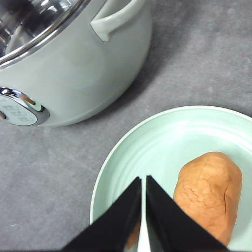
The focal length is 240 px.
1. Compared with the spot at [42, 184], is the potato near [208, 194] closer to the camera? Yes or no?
Yes
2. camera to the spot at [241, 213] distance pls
Depth: 8.5 inches.
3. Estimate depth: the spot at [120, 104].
Estimated at 12.7 inches.
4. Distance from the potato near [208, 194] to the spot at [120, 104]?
roughly 6.9 inches
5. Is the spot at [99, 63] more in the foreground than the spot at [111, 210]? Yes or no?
No
